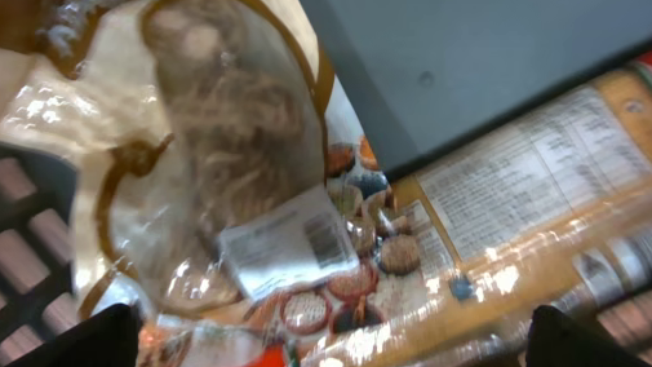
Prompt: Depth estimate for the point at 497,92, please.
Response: 19.0 cm

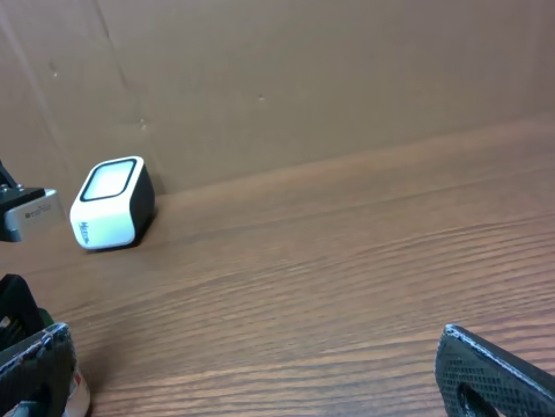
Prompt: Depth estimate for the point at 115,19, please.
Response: 51.2 cm

